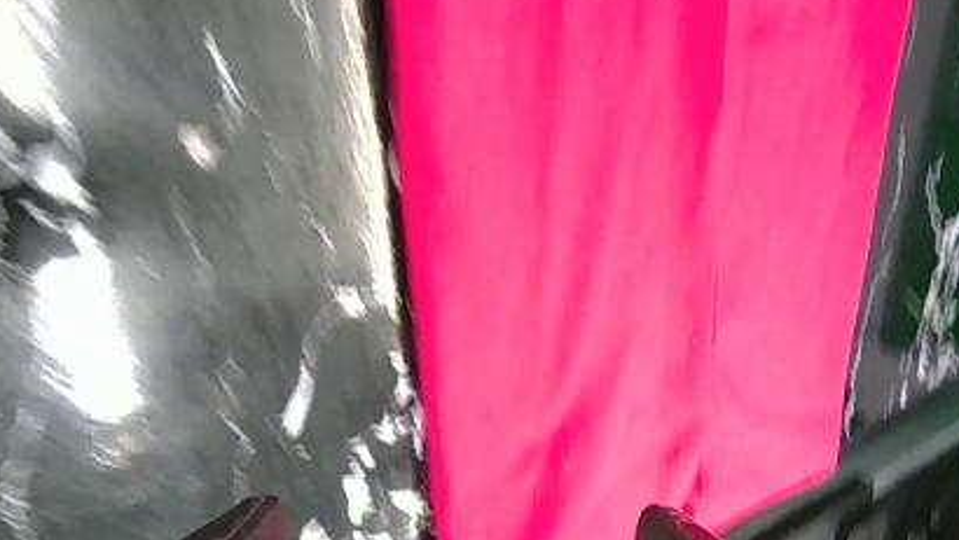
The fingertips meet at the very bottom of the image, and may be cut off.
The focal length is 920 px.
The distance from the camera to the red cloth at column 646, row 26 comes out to 264 mm.
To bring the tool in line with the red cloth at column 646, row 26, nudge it right.
